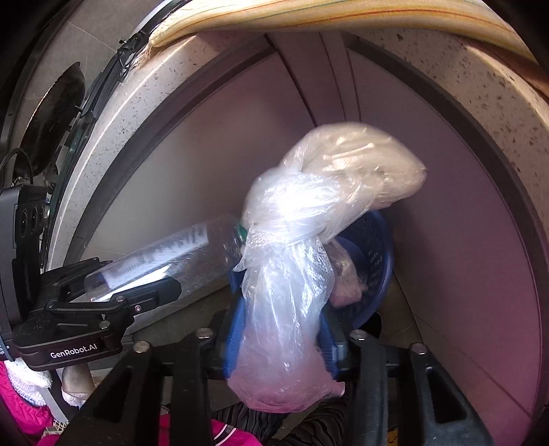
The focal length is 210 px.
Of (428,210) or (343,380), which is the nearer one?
(343,380)

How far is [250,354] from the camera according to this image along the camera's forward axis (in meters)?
0.092

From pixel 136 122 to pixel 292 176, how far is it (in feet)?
0.522

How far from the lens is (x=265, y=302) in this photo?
97 mm

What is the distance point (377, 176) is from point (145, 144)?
0.222 m

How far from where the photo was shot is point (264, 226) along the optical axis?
0.107m

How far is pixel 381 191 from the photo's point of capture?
0.100 m

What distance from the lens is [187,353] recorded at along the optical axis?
0.210 feet

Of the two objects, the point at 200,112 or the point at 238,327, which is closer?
the point at 238,327

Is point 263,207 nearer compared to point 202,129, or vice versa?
point 263,207

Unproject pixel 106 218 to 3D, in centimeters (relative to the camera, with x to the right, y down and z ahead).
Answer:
(-25.4, -2.9, 24.2)

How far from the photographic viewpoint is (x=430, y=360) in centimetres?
5.6

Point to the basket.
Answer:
(381,260)

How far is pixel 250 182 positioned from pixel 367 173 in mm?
253

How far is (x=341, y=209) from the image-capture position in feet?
0.328

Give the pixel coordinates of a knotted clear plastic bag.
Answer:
(301, 205)

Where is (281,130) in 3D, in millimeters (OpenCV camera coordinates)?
(7, -142, 255)

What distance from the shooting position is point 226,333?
8.0 cm

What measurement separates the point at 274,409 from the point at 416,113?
214 millimetres
